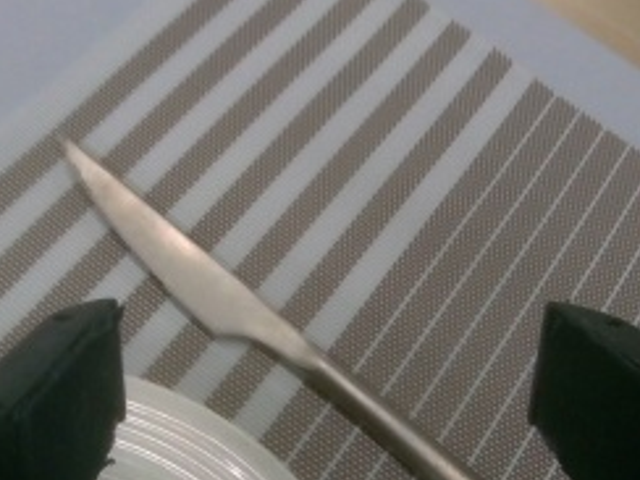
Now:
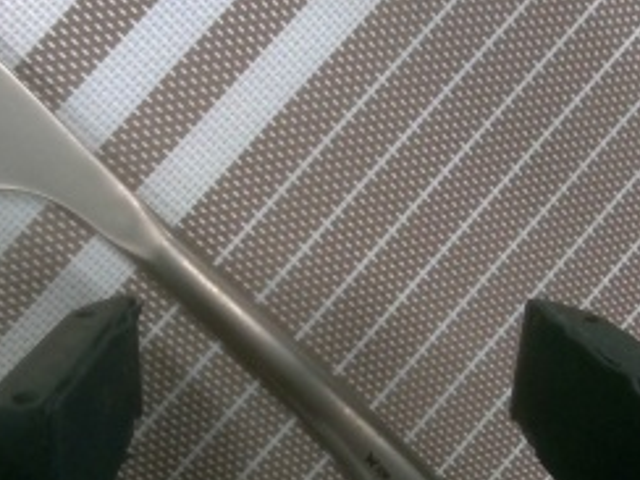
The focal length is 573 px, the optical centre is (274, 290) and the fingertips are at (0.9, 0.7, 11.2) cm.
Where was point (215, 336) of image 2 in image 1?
[356, 421]
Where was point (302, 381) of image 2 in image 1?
[414, 447]
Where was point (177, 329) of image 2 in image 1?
[331, 418]
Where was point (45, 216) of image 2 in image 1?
[249, 353]
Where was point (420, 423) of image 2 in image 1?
[504, 479]
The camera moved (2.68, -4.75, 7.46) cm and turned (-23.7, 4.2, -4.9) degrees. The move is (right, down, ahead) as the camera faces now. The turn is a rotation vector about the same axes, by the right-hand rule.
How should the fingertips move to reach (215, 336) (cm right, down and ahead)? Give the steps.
Match in image 1: (356, 421)
Lens distortion: small
Corrected for the turn = (356, 421) rotated by (23.7, -4.2, 4.9) degrees = (311, 185)
Shift in y = 185 - 336 = -151 px
Pixels from centre = 185 - 290 = -105 px
Depth = (focal length * move down - pixels from centre * move ahead) / shift = (573 * (-4.75) - (-105) * 7.46) / (-151) = (-2721.75 - (-783.3)) / (-151) = -1938.45 / (-151) = 12.8 cm
Right of the camera = (x - centre x) * depth / focal length = (215 - 274) * 12.8 / 573 = -1.3 cm
Down from the camera = (y - centre y) * depth / focal length = (336 - 290) * 12.8 / 573 = 1.0 cm
Offset = (right, down, depth) - fingertips = (-1.3, 1.0, 12.8) - (0.9, 0.7, 11.2) = (-2.2, 0.3, 1.6) cm
Between the fingers? maybe
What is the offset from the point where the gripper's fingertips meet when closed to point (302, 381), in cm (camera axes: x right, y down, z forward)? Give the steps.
Match in image 1: (414, 447)
Lens distortion: small
Corrected for the turn = (414, 447) rotated by (23.7, -4.2, 4.9) degrees = (363, 214)
Shift in y = 214 - 381 = -167 px
Pixels from centre = 214 - 290 = -76 px
Depth = (focal length * move down - pixels from centre * move ahead) / shift = (573 * (-4.75) - (-76) * 7.46) / (-167) = (-2721.75 - (-566.96)) / (-167) = -2154.79 / (-167) = 12.9 cm
Right of the camera = (x - centre x) * depth / focal length = (302 - 274) * 12.9 / 573 = 0.6 cm
Down from the camera = (y - centre y) * depth / focal length = (381 - 290) * 12.9 / 573 = 2.0 cm
Offset = (right, down, depth) - fingertips = (0.6, 2.0, 12.9) - (0.9, 0.7, 11.2) = (-0.3, 1.3, 1.7) cm
Between the fingers? no
